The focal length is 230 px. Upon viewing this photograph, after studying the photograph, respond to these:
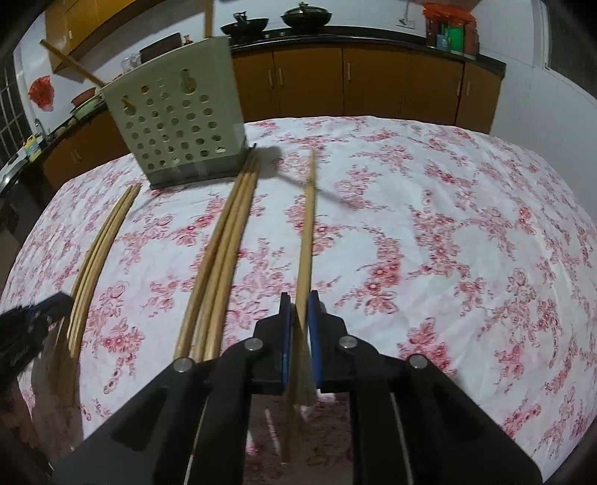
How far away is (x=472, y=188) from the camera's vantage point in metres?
0.191

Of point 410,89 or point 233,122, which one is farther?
point 410,89

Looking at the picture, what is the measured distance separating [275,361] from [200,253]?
118 mm

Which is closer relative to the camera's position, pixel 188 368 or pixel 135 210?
pixel 188 368

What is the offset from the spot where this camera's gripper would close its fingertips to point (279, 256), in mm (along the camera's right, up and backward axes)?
(-13, 27, -28)

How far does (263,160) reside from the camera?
9.47 inches

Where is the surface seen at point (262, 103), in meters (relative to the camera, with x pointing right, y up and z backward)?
(-0.209, 0.835, -1.177)

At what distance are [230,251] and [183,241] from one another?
51 mm

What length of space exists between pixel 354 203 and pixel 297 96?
1264 mm

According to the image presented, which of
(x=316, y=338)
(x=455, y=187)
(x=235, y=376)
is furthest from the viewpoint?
(x=455, y=187)

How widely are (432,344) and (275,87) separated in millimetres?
1391

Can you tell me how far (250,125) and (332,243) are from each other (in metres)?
0.256

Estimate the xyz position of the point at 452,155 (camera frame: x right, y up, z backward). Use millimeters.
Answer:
(206, 117, -237)

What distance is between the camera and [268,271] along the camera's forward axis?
0.494 ft

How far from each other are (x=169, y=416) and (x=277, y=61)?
4.603ft

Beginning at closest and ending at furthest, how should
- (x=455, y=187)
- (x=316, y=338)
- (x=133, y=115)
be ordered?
(x=316, y=338), (x=133, y=115), (x=455, y=187)

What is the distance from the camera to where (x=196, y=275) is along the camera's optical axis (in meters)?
0.153

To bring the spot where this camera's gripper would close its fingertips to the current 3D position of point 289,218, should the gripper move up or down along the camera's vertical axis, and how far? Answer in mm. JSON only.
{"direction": "up", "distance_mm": 56}

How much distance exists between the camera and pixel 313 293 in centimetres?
12.1

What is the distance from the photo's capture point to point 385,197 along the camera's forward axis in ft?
0.618

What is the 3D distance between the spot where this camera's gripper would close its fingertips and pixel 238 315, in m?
0.038

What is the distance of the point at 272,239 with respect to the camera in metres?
0.168

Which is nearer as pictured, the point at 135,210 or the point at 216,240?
the point at 216,240

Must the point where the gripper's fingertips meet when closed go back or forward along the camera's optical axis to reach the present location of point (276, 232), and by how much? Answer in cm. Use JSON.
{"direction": "forward", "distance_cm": 4.2}

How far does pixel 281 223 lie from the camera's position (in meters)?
0.177

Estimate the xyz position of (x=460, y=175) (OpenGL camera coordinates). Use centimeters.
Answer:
(18.9, 7.8, -20.7)

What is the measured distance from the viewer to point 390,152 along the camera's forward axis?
23.9 cm
